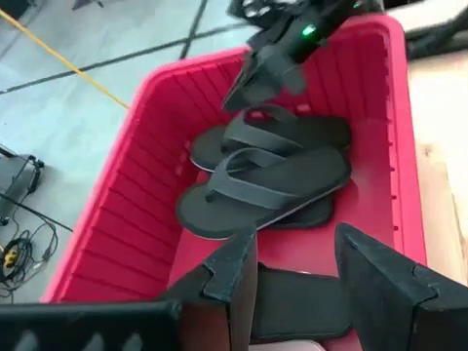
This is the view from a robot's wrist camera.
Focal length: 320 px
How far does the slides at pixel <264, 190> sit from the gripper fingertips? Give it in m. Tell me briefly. My estimate: 0.357 m.
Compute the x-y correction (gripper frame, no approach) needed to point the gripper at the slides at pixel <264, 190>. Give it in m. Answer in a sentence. Shift 0.015 m to the left and 0.121 m down.
